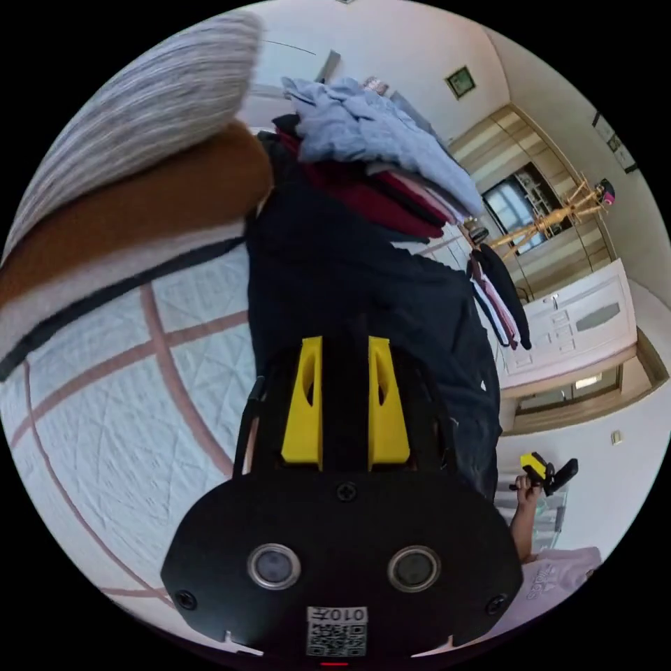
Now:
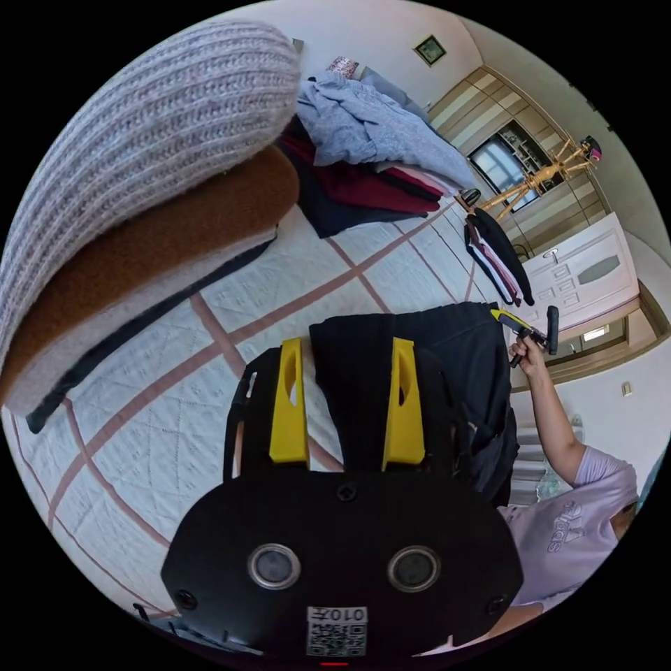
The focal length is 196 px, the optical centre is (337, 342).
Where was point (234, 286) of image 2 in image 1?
[188, 282]
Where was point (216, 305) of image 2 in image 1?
[163, 299]
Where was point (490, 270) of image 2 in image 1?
[489, 309]
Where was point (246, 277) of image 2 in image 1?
[204, 275]
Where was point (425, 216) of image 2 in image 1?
[426, 242]
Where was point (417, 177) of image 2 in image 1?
[418, 191]
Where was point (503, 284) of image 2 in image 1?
[501, 325]
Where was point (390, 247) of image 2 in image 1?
hidden
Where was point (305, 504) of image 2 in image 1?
on the gripper
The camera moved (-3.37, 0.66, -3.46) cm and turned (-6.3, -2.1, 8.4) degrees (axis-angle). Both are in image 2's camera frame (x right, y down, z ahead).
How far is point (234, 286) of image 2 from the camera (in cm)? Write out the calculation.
Match in image 1: (188, 282)
Lens distortion: too large to triangulate
Depth by eye ≈ 17.2 cm
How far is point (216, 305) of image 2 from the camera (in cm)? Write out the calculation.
Match in image 1: (163, 299)
Lens distortion: too large to triangulate
Depth by eye ≈ 15.9 cm
